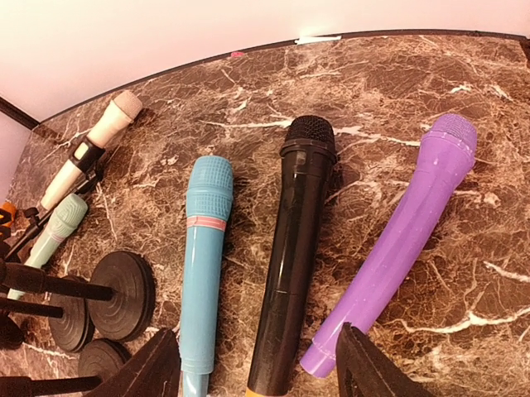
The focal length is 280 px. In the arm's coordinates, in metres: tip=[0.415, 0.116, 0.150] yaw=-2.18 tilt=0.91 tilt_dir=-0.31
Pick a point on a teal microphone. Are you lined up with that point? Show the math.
Teal microphone: at (69, 214)
Spot straight below the gripper: (319, 325)
Offset right in the picture ≈ -0.332 m
Offset up in the picture ≈ 0.129 m
Picture right, in the arm's axes = (cos(yaw), sin(yaw)) = (cos(-2.18), sin(-2.18)) = (-0.572, -0.820)
Picture up, in the arm's axes = (-sin(yaw), cos(yaw)) = (0.820, -0.572)
Move = offset right × picture right + offset up × picture up = -0.332 × (-0.572, -0.820) + 0.129 × (0.820, -0.572) = (0.296, 0.198) m
Target = tip + move = (0.415, 0.116) + (0.296, 0.198) = (0.711, 0.314) m
Length of the move = √(0.296² + 0.198²) = 0.356 m
Lined up (within 0.02 m)? 0.356 ≥ 0.02, so no
